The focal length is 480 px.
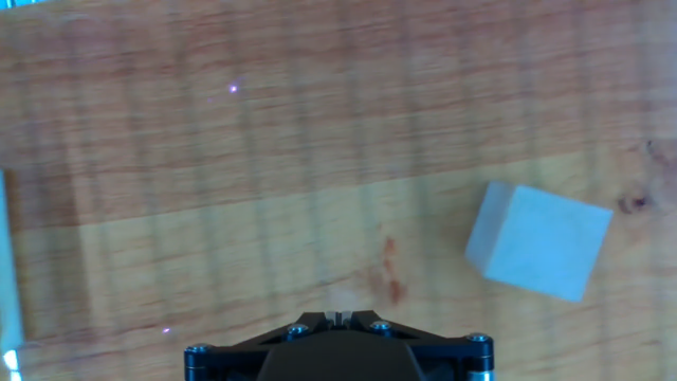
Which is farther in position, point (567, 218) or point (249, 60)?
point (249, 60)

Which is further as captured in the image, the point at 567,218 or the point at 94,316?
the point at 94,316

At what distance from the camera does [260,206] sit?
0.349 meters

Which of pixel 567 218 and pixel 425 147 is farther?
pixel 425 147

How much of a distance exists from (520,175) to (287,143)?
0.549 feet

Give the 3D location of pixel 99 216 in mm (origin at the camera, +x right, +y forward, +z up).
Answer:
(-180, 355, -14)

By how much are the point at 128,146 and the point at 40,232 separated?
3.73 inches

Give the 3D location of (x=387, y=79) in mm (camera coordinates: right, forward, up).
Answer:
(32, 335, 82)

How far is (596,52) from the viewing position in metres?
0.327

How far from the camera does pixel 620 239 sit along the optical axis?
33.9cm

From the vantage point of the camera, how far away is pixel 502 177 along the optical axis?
13.34 inches

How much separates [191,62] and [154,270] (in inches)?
6.07

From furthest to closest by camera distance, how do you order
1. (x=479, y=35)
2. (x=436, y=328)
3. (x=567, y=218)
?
(x=436, y=328), (x=479, y=35), (x=567, y=218)

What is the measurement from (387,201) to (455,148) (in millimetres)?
61

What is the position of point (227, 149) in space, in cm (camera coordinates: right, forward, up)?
(-8.3, 34.6, 3.4)

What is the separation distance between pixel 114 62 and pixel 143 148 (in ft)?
0.208

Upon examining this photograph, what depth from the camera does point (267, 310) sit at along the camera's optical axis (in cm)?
35.6

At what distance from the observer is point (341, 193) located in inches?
13.59

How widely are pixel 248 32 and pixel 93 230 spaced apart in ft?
0.606

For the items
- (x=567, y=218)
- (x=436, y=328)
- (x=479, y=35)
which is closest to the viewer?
(x=567, y=218)

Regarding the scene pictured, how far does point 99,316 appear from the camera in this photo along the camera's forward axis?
36.2cm

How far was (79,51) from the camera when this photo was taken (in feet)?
1.126

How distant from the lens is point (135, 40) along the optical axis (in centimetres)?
34.0
